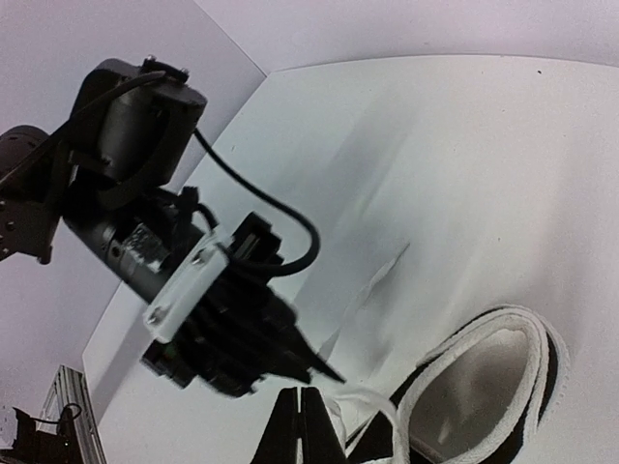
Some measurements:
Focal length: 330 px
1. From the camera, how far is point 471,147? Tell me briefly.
In this image, the depth of point 471,147 is roughly 25.9 cm.
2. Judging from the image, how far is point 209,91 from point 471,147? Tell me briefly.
The direct distance between point 209,91 and point 471,147 works out to 50.9 cm.
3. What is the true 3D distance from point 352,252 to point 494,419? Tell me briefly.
As the crow flies, point 352,252 to point 494,419 is 17.6 cm.
